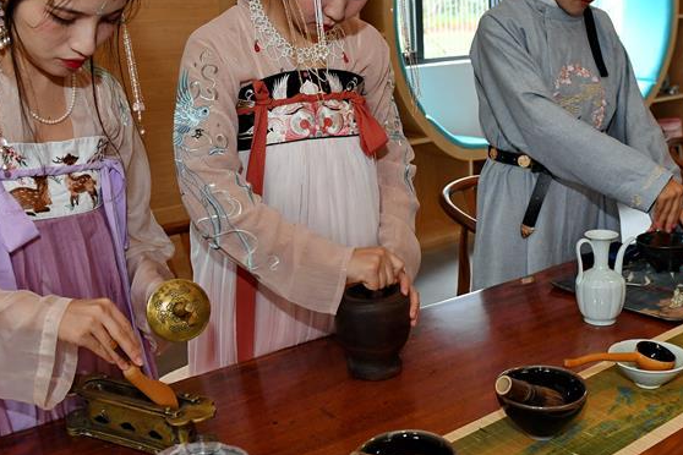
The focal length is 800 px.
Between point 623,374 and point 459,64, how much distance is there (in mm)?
4296

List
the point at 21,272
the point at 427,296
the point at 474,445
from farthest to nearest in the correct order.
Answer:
the point at 427,296, the point at 21,272, the point at 474,445

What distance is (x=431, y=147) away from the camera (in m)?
4.45

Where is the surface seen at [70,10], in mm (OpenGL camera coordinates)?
(-406, 326, -1217)

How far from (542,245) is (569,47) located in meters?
0.52

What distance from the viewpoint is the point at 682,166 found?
11.1ft

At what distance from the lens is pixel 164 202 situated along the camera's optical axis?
11.0 ft

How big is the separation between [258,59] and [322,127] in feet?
0.63

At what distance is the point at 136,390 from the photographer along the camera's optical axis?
3.78 ft

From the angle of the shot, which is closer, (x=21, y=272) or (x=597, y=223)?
(x=21, y=272)

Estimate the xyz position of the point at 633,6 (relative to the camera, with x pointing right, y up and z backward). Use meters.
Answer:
(1.97, 1.49, -5.27)

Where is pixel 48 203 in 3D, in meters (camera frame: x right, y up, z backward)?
(-0.49, 0.04, -1.38)

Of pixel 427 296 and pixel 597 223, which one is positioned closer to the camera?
pixel 597 223

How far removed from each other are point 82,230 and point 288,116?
1.49ft

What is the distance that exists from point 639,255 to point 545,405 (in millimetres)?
807

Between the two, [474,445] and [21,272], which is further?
[21,272]

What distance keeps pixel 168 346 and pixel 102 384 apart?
222 centimetres

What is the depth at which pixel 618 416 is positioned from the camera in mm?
1165

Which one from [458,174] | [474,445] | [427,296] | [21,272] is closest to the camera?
[474,445]

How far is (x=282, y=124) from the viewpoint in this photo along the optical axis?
162 centimetres

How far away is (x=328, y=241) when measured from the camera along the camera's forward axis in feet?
4.75

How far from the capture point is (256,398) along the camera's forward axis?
4.12 feet

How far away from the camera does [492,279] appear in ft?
6.95
